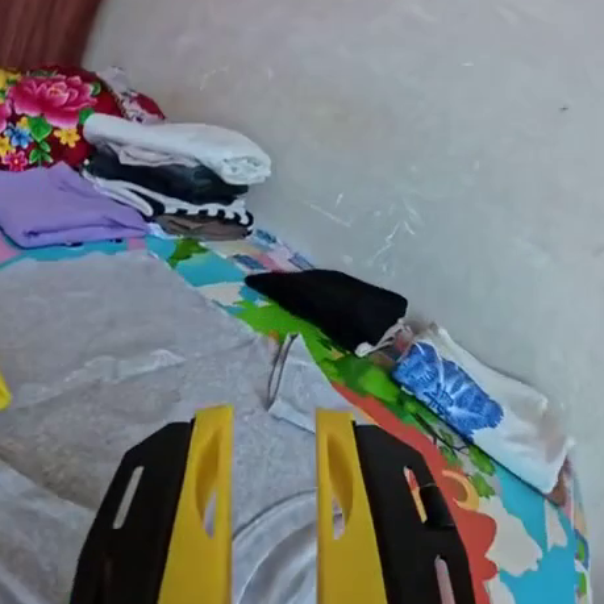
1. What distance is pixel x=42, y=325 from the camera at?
About 462 mm
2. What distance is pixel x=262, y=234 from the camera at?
About 1333 mm
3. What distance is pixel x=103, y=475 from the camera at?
About 295 mm
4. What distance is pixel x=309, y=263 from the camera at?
About 1286 mm
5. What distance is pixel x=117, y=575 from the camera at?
About 51 mm
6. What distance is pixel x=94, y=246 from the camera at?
About 776 mm
